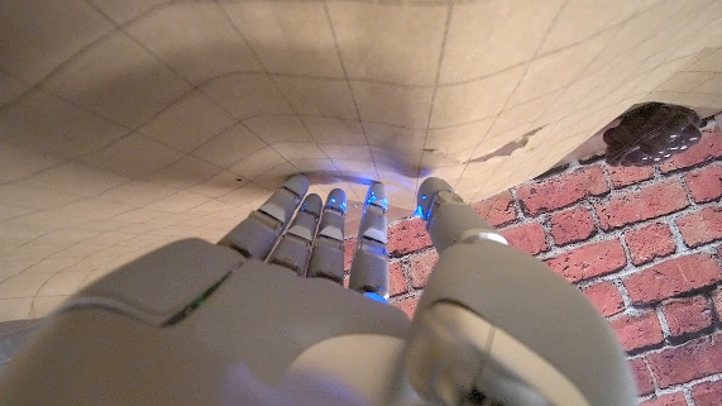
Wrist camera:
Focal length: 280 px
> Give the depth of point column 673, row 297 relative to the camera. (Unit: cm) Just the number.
54.5
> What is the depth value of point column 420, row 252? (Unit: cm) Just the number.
57.0
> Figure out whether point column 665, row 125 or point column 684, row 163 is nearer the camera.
point column 665, row 125
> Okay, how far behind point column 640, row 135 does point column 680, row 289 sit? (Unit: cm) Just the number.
23.8
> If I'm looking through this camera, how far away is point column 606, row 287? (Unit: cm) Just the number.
54.9
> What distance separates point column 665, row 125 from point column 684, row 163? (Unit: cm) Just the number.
44.8
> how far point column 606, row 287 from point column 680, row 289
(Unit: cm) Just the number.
13.5
